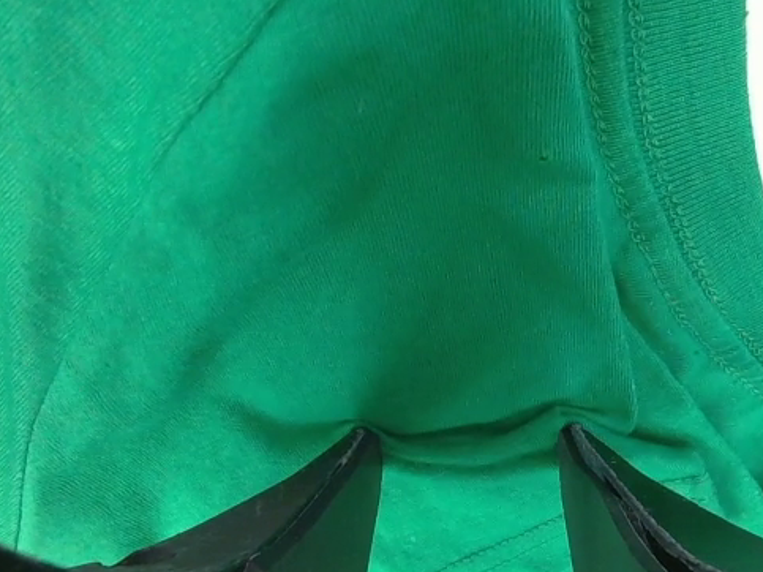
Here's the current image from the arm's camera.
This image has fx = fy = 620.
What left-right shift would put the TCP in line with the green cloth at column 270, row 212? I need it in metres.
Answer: left: 0.035
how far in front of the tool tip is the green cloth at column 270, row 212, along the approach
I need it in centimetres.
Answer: 1.0
